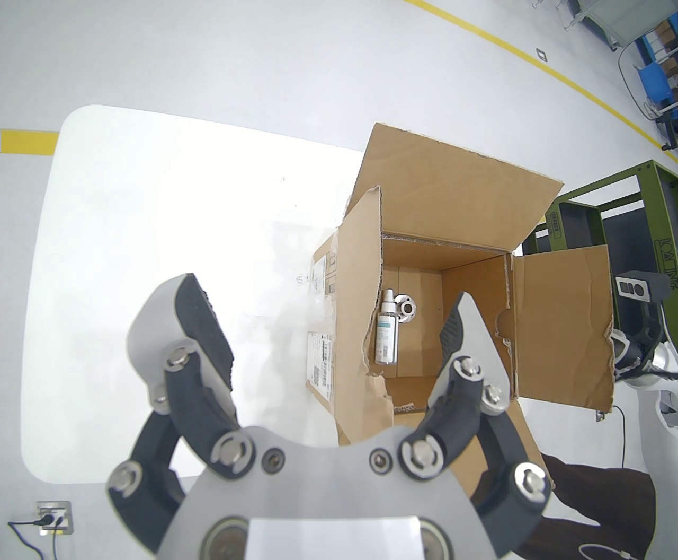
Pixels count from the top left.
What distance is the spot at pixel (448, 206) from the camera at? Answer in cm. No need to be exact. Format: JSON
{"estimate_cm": 33}
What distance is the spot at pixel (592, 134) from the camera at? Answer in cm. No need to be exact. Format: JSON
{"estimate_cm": 210}
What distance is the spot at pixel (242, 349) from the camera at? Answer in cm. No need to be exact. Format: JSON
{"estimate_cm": 42}
